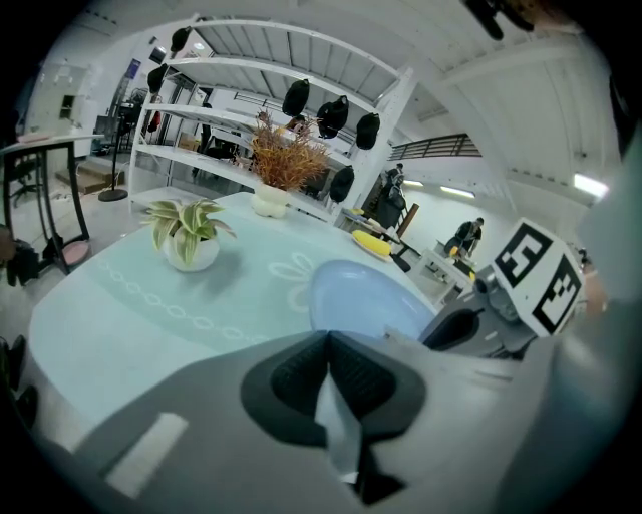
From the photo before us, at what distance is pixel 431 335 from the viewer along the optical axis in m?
0.149

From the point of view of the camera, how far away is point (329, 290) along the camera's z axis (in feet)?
0.729

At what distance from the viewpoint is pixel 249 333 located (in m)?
0.122

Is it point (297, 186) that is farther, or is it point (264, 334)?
point (297, 186)

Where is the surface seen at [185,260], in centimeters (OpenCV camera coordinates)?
(-11.3, 0.3, 9.7)

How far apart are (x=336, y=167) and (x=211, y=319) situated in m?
1.389

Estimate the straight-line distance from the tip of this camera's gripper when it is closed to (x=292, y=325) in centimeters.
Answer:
6.3

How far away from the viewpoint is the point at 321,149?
354 millimetres

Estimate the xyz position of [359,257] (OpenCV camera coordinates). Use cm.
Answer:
(10.4, 0.4, 44.4)

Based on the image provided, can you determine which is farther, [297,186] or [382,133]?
[382,133]

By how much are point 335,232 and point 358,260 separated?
0.180 metres

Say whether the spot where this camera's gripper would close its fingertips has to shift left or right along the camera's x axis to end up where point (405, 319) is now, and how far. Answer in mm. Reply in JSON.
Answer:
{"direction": "right", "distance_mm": 143}

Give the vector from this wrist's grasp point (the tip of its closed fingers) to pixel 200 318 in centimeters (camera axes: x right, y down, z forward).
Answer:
(-12.0, 0.3, -0.3)

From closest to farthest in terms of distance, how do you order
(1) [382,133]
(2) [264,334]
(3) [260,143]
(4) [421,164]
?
(2) [264,334] → (3) [260,143] → (1) [382,133] → (4) [421,164]

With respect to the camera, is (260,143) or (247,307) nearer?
(247,307)

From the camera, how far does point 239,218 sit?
0.306m

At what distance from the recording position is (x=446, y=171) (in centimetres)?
339.1

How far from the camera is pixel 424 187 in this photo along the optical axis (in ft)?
14.870

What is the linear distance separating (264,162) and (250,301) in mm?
321

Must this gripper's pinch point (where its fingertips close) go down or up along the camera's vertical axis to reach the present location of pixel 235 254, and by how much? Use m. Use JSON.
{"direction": "up", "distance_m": 0.056}

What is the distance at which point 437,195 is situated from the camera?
4048 millimetres

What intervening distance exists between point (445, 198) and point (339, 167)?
4.648 metres

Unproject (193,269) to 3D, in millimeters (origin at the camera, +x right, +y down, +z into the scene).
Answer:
(-139, 14, 130)

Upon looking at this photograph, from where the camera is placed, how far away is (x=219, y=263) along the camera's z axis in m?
0.173

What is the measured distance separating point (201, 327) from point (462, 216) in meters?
5.189

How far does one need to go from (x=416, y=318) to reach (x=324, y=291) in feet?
0.634

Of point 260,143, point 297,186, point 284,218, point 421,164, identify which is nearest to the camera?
point 260,143
